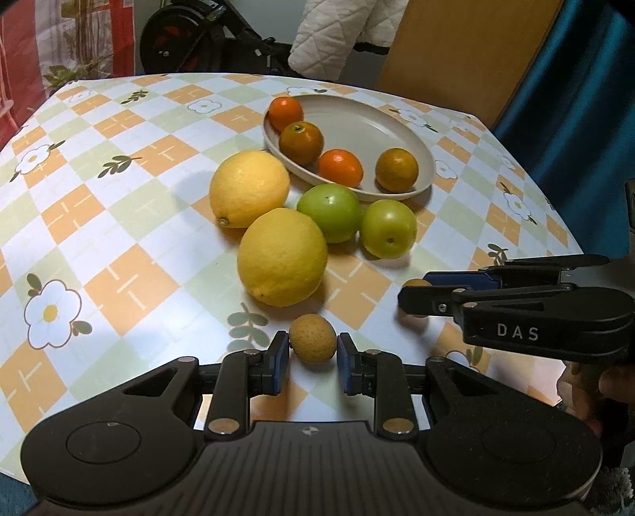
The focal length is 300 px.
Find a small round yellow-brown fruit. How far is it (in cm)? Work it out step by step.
Position in the image: (312, 334)
Endpoints: (301, 316), (324, 361)
Span in the image = sqrt((324 - 301)**2 + (361 - 316)**2) = 51 px
Real span ~ 2.7 cm
Depth = focal length * real span / span in the image = 300 * 2.7 / 51 = 15.9 cm
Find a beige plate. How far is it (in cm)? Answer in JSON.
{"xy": [351, 126], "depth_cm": 34.2}
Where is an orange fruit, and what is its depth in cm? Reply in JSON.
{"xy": [338, 165], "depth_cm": 24.9}
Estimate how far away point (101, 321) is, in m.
0.16
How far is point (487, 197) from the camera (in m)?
0.34
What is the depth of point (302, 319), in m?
0.16
